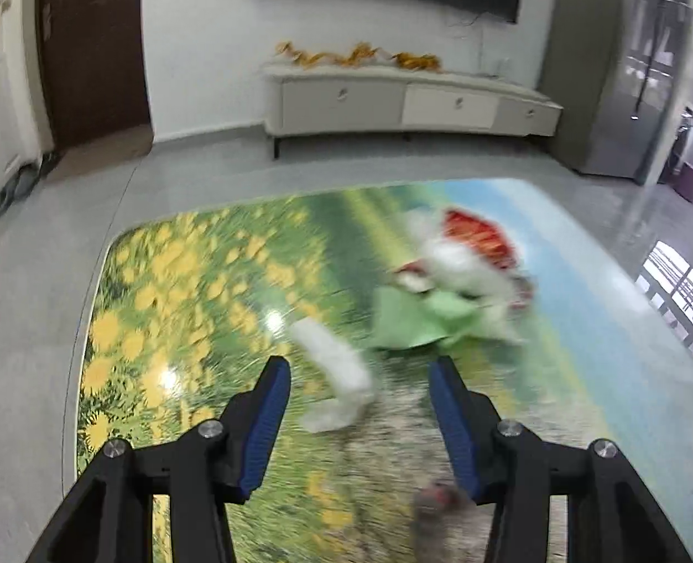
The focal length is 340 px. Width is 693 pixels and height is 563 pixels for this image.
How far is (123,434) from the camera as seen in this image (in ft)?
0.58

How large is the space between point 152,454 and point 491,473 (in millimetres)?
85

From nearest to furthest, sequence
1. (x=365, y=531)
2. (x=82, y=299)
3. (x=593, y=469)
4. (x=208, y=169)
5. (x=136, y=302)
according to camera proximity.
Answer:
(x=593, y=469), (x=365, y=531), (x=136, y=302), (x=82, y=299), (x=208, y=169)

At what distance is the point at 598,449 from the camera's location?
0.06m

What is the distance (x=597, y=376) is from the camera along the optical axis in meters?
0.23

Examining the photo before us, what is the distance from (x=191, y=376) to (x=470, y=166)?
172.1cm

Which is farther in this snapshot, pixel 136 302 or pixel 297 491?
pixel 136 302

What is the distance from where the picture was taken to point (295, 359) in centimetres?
23.5

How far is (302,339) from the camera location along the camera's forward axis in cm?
22.5

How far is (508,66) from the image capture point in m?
1.71

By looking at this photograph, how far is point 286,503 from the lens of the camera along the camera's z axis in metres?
0.16

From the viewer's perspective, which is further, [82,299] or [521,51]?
[521,51]

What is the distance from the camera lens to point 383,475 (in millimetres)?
180

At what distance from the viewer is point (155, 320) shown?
0.25 metres

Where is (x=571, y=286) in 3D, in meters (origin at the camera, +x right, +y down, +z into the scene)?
(0.238, 0.006, 0.305)

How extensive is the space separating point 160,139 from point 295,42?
85.9cm

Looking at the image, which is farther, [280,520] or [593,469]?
[280,520]

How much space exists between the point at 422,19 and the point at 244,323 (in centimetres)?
190.8

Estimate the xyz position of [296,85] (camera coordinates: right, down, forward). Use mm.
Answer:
(-219, -828, 1260)

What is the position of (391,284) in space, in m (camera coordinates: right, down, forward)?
(0.039, 0.003, 0.292)

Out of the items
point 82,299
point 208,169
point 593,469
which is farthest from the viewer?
point 208,169

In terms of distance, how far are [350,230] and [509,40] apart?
217.4 cm

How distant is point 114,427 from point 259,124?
1742mm
